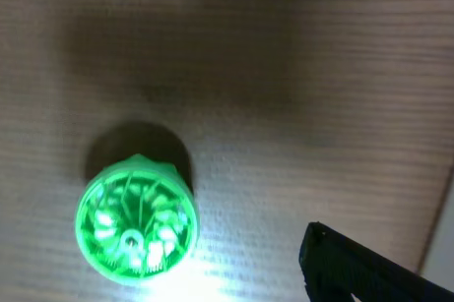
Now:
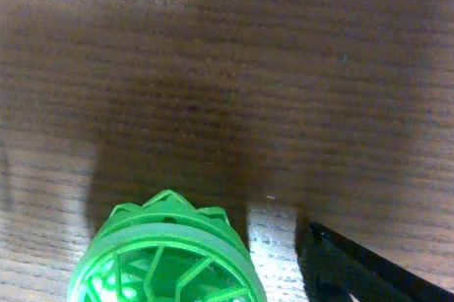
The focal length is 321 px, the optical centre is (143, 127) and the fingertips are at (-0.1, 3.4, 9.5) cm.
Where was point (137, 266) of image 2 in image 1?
[116, 192]
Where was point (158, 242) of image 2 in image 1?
[128, 173]
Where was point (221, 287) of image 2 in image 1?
[169, 199]
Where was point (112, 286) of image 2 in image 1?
[103, 207]
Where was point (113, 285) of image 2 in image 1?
[103, 206]
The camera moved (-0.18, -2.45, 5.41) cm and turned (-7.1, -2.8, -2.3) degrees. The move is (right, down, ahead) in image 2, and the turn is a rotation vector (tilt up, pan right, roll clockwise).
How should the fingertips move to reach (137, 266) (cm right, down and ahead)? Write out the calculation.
Same point in image 1: (116, 192)
Lens distortion: small
Corrected for the turn = (116, 192) rotated by (7.1, 2.8, 2.3) degrees = (130, 150)
Shift in y = 150 - 266 = -116 px
Pixels from centre = 150 - 127 = 23 px
Depth = (focal length · move down - pixels from centre · move ahead) / shift = (321 · (-2.45) - 23 · 5.41) / (-116) = (-786.45 - 124.43) / (-116) = -910.88 / (-116) = 7.9 cm
Right of the camera = (x - centre x) · depth / focal length = (137 - 143) · 7.9 / 321 = -0.1 cm
Down from the camera = (y - centre y) · depth / focal length = (266 - 127) · 7.9 / 321 = 3.4 cm
From the fingertips = (right, down, depth) - fingertips = (-0.1, 3.4, 7.9) - (-0.1, 3.4, 9.5) = (0.0, 0.0, -1.6) cm
Between the fingers? yes
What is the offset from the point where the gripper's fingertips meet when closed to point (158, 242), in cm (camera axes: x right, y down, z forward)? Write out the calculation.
Same point in image 1: (128, 173)
Lens distortion: small
Corrected for the turn = (128, 173) rotated by (7.1, 2.8, 2.3) degrees = (143, 133)
Shift in y = 133 - 242 = -109 px
Pixels from centre = 133 - 127 = 6 px
Depth = (focal length · move down - pixels from centre · move ahead) / shift = (321 · (-2.45) - 6 · 5.41) / (-109) = (-786.45 - 32.46) / (-109) = -818.91 / (-109) = 7.5 cm
Right of the camera = (x - centre x) · depth / focal length = (158 - 143) · 7.5 / 321 = 0.4 cm
Down from the camera = (y - centre y) · depth / focal length = (242 - 127) · 7.5 / 321 = 2.7 cm
From the fingertips = (right, down, depth) - fingertips = (0.4, 2.7, 7.5) - (-0.1, 3.4, 9.5) = (0.5, -0.7, -2.0) cm
Between the fingers? maybe
